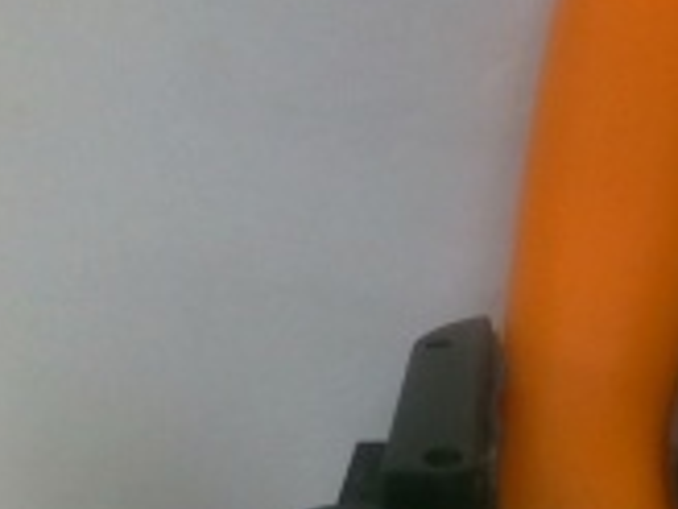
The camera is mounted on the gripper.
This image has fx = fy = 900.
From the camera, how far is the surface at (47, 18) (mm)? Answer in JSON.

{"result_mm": 149}

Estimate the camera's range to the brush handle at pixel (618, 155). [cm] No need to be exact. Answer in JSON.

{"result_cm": 8}

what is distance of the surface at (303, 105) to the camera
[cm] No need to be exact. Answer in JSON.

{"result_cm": 13}

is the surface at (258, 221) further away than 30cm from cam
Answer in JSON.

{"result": false}

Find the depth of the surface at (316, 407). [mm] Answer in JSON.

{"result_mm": 115}

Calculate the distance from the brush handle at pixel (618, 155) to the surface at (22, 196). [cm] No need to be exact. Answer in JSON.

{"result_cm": 9}

